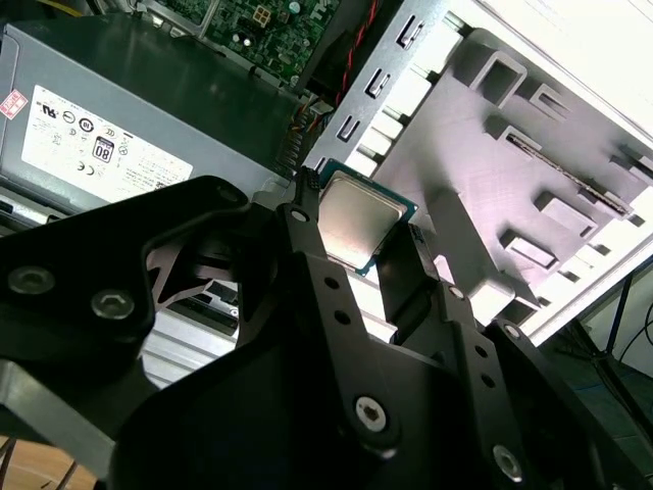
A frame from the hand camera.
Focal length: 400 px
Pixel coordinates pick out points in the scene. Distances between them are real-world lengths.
**Question:** What's the length of the vector from the spot at pixel x=351, y=357 to the spot at pixel x=444, y=133? Round it. Use a full sentence.
**Answer:** Taking depth into account, the spot at pixel x=351, y=357 and the spot at pixel x=444, y=133 are 12 inches apart.

**Question:** For this image, determine the depth of the spot at pixel x=594, y=183. Round it. Use a full sentence.
**Answer:** Looking through the camera, the spot at pixel x=594, y=183 is about 14 inches away.

**Question:** How far does the spot at pixel x=351, y=357 lie from the point of view of this shot? Round it. Use a full sentence.
**Answer:** The camera sees the spot at pixel x=351, y=357 at a depth of 3 inches.

